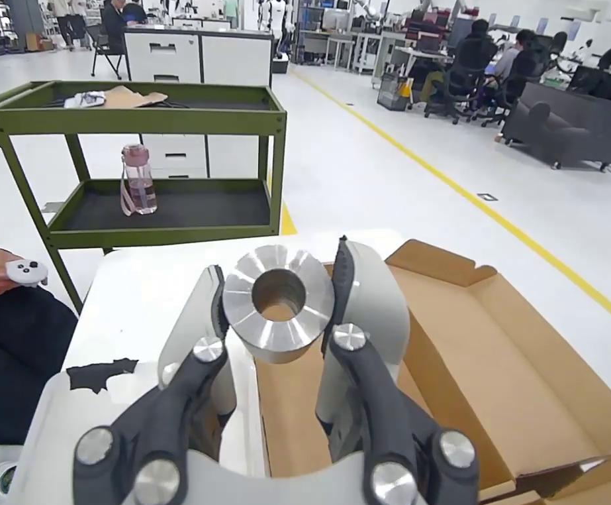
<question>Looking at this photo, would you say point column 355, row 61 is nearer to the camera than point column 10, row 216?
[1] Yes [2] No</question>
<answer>[2] No</answer>
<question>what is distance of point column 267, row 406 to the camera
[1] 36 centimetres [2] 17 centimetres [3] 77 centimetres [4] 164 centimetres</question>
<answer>[1] 36 centimetres</answer>
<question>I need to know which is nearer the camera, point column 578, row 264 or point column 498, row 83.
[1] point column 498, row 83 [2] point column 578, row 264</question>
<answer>[2] point column 578, row 264</answer>
